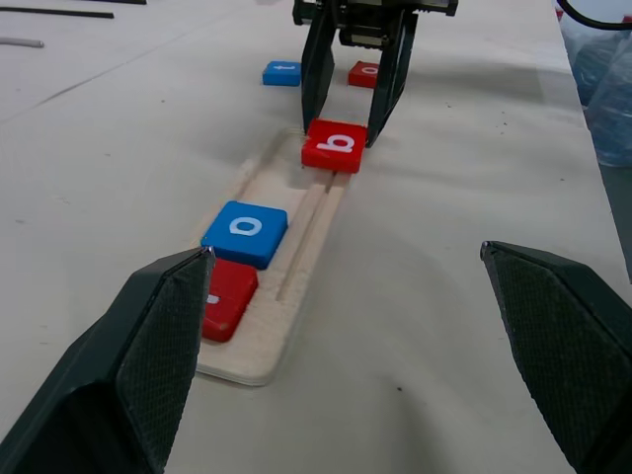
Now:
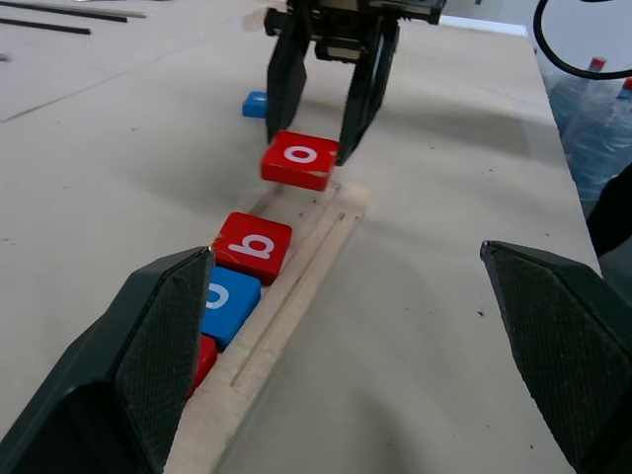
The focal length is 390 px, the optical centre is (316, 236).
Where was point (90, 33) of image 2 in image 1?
[113, 16]
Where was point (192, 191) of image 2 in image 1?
[220, 151]
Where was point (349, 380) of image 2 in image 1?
[371, 302]
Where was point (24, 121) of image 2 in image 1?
[62, 98]
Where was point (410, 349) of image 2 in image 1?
[428, 276]
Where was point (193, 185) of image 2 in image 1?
[220, 146]
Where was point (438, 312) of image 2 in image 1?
[454, 246]
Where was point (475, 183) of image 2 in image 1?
[491, 134]
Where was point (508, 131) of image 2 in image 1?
[525, 86]
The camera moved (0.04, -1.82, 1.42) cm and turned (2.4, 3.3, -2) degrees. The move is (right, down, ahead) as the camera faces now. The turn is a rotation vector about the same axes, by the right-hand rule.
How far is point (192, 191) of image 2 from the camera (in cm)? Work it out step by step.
Match in image 1: (220, 151)
Lens distortion: small
Corrected for the turn = (220, 151) rotated by (-2.4, -3.3, 2) degrees = (200, 163)
Disparity in y = 163 - 191 = -28 px
Pixels from centre = 163 - 236 = -73 px
Depth = (focal length · move down - pixels from centre · move ahead) / disparity = (390 · (-1.82) - (-73) · 1.42) / (-28) = (-709.8 - (-103.66)) / (-28) = -606.14 / (-28) = 21.6 cm
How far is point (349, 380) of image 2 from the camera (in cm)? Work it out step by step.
Match in image 1: (371, 302)
Lens distortion: small
Corrected for the turn = (371, 302) rotated by (-2.4, -3.3, 2) degrees = (346, 320)
Disparity in y = 320 - 380 = -60 px
Pixels from centre = 320 - 236 = 84 px
Depth = (focal length · move down - pixels from centre · move ahead) / disparity = (390 · (-1.82) - 84 · 1.42) / (-60) = (-709.8 - 119.28) / (-60) = -829.08 / (-60) = 13.8 cm
